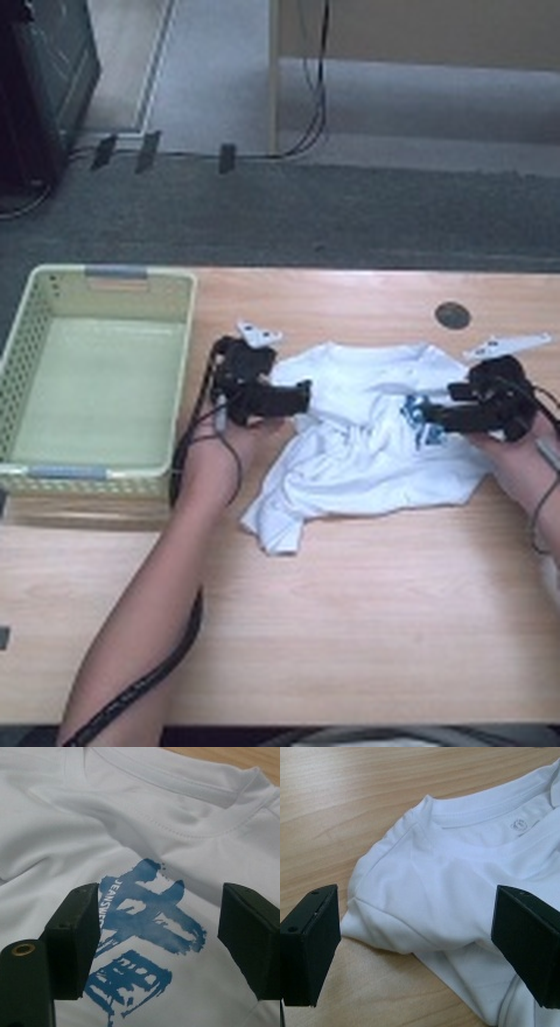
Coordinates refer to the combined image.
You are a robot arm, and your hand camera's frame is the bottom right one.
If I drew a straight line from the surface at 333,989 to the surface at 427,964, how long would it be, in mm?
My estimate is 49 mm.
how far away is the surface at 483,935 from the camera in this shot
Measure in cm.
About 10.8 cm.
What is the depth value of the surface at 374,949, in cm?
Looks like 13.3 cm.
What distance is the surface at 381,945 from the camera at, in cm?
Approximately 12.9 cm.
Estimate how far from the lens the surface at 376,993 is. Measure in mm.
I'd say 122 mm.
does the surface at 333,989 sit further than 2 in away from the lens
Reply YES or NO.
YES.
